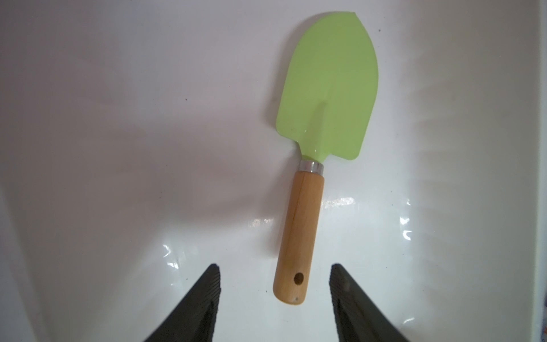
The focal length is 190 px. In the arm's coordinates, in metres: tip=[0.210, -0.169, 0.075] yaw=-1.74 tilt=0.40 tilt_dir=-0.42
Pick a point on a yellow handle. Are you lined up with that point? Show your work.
Yellow handle: pixel (291, 278)
Going straight down, the gripper lands at: (266, 229)
Offset right in the image ≈ 0.015 m
Offset up in the image ≈ -0.020 m
Image right, in the arm's axes = (cos(yaw), sin(yaw)) = (cos(-1.74), sin(-1.74)) = (-0.168, -0.986)
Image up, in the arm's axes = (-sin(yaw), cos(yaw)) = (0.986, -0.168)
Move = offset right × image right + offset up × image up = 0.015 × (-0.168, -0.986) + (-0.020) × (0.986, -0.168) = (-0.022, -0.011) m
Target = tip + move = (0.210, -0.169) + (-0.022, -0.011) = (0.188, -0.180) m
Length of the move = √((-0.022)² + (-0.011)²) = 0.025 m
Lined up (within 0.02 m)? 0.025 ≥ 0.02, so no
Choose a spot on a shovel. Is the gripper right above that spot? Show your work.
Shovel: pixel (331, 82)
Going straight down, the gripper lands at: (266, 229)
Offset right in the image ≈ 0.045 m
Offset up in the image ≈ 0.103 m
Image right, in the arm's axes = (cos(yaw), sin(yaw)) = (cos(-1.74), sin(-1.74)) = (-0.168, -0.986)
Image up, in the arm's axes = (-sin(yaw), cos(yaw)) = (0.986, -0.168)
Move = offset right × image right + offset up × image up = 0.045 × (-0.168, -0.986) + 0.103 × (0.986, -0.168) = (0.094, -0.062) m
Target = tip + move = (0.210, -0.169) + (0.094, -0.062) = (0.304, -0.231) m
Length of the move = √(0.094² + (-0.062)²) = 0.113 m
Lined up (within 0.02 m)? 0.113 ≥ 0.02, so no
